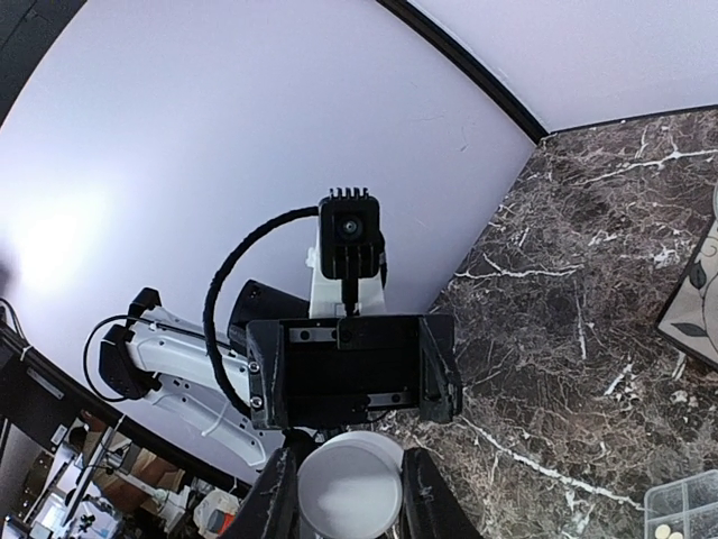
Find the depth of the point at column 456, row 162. Approximately 28.7 in.
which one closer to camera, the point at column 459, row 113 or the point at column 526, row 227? The point at column 526, row 227.
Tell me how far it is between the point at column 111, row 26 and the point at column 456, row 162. Approximately 29.3 in.
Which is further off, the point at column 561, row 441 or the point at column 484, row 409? The point at column 484, row 409.
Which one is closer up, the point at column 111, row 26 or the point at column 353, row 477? The point at column 353, row 477.
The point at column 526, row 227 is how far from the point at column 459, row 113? Approximately 11.4 in.
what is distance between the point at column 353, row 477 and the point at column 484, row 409 Approximately 15.7 in.
